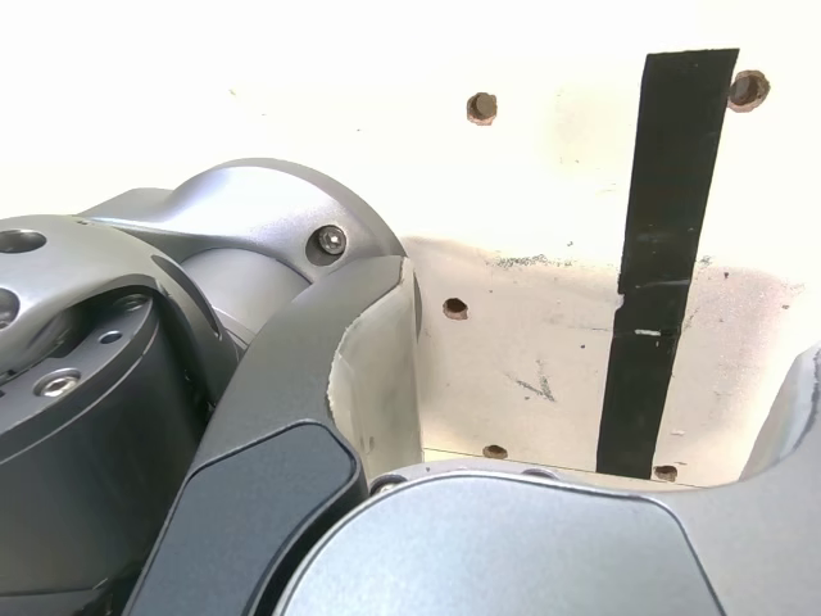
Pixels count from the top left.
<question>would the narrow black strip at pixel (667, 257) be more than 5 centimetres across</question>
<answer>no</answer>
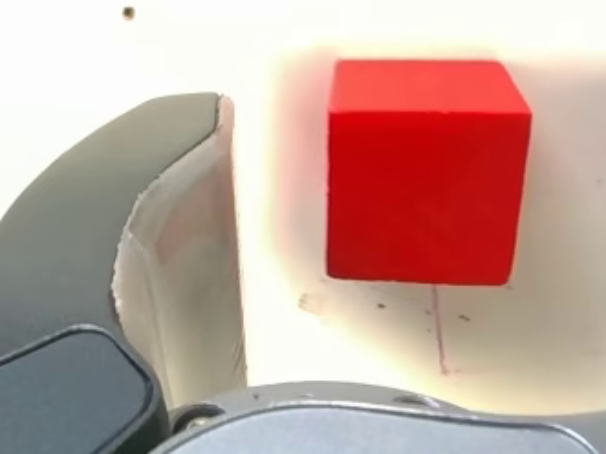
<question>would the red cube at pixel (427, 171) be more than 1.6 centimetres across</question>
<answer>yes</answer>
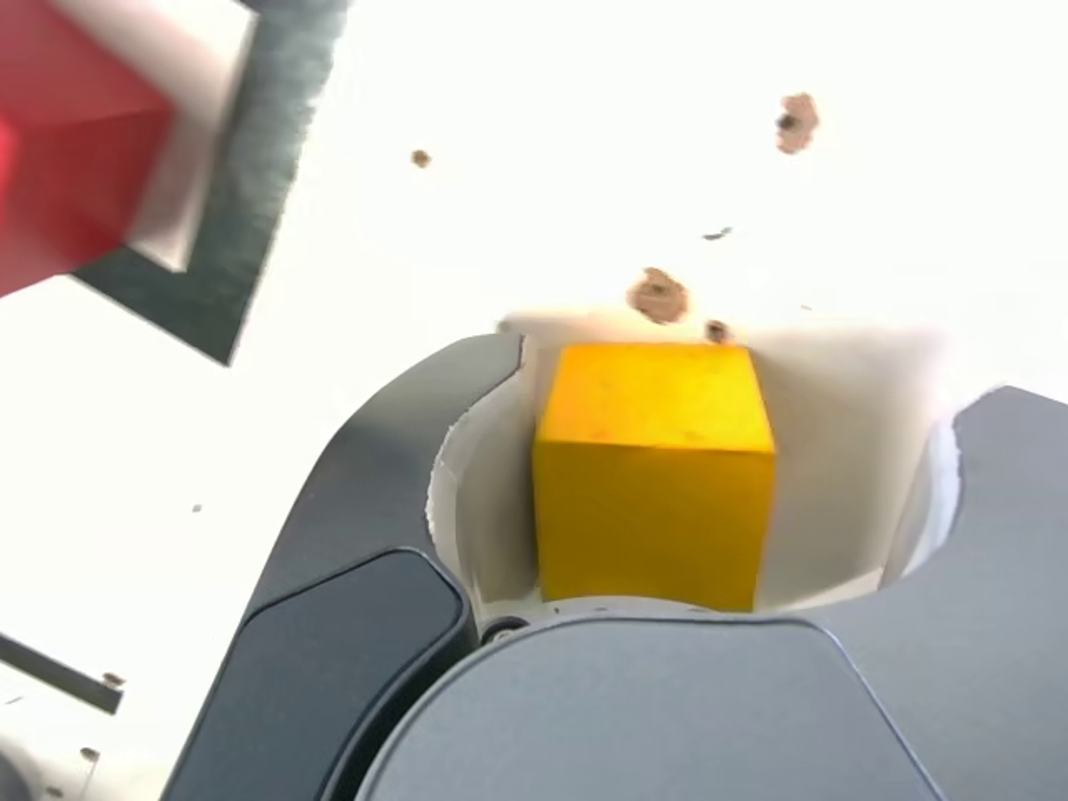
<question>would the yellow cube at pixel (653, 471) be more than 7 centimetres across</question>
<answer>no</answer>
